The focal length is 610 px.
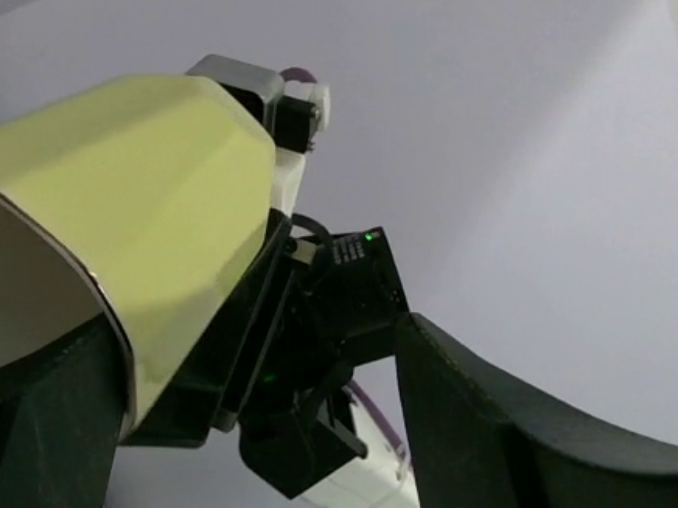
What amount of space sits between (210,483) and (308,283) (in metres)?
0.595

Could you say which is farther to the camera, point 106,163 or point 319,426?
point 319,426

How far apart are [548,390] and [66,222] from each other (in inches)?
30.38

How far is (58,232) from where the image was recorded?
4.70 inches

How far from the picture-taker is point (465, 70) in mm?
764

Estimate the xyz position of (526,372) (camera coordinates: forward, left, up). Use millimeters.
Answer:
(798, -237, -151)

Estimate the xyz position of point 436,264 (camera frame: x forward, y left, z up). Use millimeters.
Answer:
(787, -122, -14)

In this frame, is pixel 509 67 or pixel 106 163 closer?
pixel 106 163

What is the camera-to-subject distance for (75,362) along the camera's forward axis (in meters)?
0.106

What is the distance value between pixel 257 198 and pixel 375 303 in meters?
0.151

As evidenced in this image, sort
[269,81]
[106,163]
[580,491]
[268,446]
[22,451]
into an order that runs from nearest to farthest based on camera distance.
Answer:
[580,491] < [22,451] < [106,163] < [269,81] < [268,446]

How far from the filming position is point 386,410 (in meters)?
0.801

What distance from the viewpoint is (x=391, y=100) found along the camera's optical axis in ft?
2.520

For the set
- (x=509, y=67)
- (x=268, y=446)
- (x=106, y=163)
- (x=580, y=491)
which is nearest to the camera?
(x=580, y=491)

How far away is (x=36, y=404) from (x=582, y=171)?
77.8 centimetres

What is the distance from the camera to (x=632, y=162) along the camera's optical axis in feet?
2.539

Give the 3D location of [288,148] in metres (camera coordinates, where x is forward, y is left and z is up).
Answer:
(0.278, 0.023, 0.048)

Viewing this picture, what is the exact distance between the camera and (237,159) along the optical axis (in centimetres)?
17.9

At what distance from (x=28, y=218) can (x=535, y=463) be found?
0.332 feet

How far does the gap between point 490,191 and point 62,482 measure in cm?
72.6

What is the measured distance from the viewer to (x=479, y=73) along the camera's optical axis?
30.09 inches

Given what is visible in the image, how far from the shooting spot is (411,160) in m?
0.775

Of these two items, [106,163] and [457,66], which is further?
[457,66]
